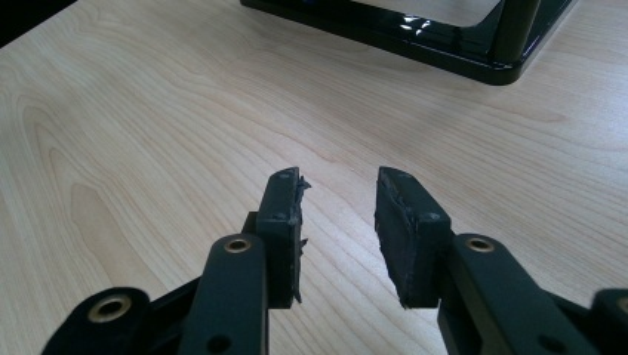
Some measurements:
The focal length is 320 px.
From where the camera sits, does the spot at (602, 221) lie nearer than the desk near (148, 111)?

Yes.

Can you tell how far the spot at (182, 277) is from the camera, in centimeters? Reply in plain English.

The spot at (182, 277) is at a depth of 17.6 cm.

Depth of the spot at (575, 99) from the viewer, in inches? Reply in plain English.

From the lens, the spot at (575, 99) is about 7.0 in away.

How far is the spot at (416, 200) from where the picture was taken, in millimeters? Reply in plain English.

Measured from the camera, the spot at (416, 200) is 81 mm away.

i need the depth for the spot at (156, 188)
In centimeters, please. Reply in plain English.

The spot at (156, 188) lies at roughly 21.6 cm from the camera.

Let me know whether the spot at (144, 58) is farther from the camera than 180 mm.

Yes.

